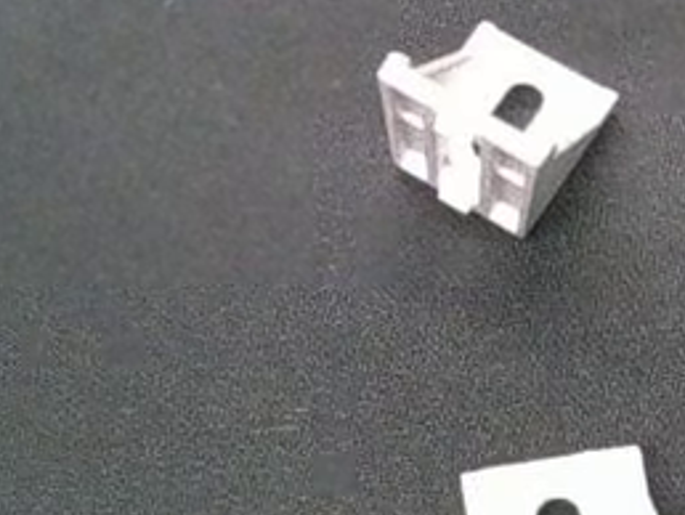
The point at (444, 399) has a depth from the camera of 21.3 centimeters.
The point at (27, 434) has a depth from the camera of 21.9 centimeters.
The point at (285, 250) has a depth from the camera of 22.7 centimeters.
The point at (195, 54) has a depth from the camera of 24.5 centimeters.
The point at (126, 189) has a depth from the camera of 23.5 centimeters.
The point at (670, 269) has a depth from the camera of 21.7 centimeters.
